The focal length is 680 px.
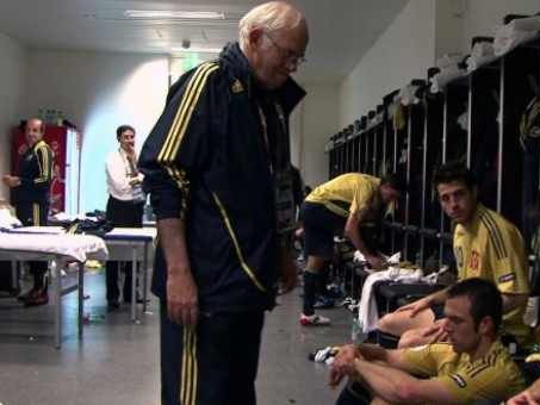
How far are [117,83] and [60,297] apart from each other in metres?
6.40

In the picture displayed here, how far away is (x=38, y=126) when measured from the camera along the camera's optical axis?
6405mm

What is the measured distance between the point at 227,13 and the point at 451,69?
4183mm

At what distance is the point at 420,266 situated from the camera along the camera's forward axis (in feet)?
13.9

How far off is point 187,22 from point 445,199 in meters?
5.75

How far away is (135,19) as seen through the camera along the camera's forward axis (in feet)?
25.8

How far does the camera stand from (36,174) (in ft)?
20.7

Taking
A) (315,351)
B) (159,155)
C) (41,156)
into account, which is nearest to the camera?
(159,155)

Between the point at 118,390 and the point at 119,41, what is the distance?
6.63 m

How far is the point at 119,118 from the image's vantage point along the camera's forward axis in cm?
997

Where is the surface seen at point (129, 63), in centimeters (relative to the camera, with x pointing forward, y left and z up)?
(998, 202, 201)

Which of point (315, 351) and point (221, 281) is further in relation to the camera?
point (315, 351)

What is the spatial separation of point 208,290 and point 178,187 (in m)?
0.24

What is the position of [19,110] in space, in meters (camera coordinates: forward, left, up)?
(9.53, 3.40, 1.26)

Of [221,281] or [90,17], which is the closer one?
[221,281]

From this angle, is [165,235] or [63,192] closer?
[165,235]

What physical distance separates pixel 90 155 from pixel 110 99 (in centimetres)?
86

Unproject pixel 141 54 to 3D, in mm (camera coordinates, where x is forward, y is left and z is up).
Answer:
(9941, 1847, 2137)

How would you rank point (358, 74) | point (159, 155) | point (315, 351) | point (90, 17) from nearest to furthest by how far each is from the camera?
point (159, 155)
point (315, 351)
point (90, 17)
point (358, 74)

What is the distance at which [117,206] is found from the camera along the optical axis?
19.3ft

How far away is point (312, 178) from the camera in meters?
10.9

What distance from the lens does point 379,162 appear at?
6083 mm

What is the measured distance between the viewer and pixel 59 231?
4.98m
